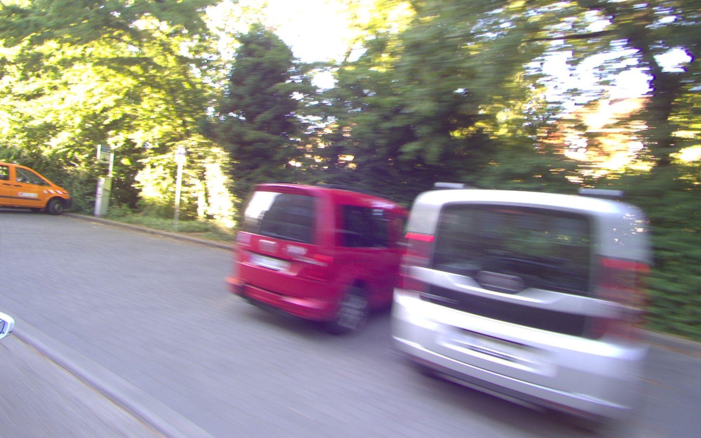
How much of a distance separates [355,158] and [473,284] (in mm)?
7218

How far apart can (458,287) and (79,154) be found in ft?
63.7

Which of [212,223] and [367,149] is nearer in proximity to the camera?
[367,149]

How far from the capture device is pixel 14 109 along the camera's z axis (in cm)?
1730

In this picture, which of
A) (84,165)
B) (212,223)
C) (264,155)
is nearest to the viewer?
(264,155)

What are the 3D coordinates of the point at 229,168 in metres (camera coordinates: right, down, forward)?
(-4.02, -1.89, 11.79)

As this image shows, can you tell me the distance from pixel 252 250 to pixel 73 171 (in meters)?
17.5

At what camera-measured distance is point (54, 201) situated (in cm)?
1566

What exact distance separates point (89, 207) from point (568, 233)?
63.8 ft

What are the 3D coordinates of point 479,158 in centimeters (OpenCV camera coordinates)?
(311, -166, 879)

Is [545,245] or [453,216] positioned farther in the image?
[453,216]

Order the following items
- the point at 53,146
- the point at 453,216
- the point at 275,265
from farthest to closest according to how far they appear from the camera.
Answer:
the point at 53,146
the point at 275,265
the point at 453,216

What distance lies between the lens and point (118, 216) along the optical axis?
15453 millimetres

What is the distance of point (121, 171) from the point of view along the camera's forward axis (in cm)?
2014

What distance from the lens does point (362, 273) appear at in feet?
15.2

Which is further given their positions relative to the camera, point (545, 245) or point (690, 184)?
point (690, 184)

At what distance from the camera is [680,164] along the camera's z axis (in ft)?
21.8

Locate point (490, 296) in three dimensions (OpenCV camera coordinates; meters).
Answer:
(1.09, 0.51, 2.85)

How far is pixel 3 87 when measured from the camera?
17.4 metres

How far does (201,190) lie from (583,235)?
14.3 m

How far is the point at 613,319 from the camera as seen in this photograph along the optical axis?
8.44ft

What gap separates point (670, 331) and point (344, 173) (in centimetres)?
768

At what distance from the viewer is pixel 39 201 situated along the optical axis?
49.4 feet
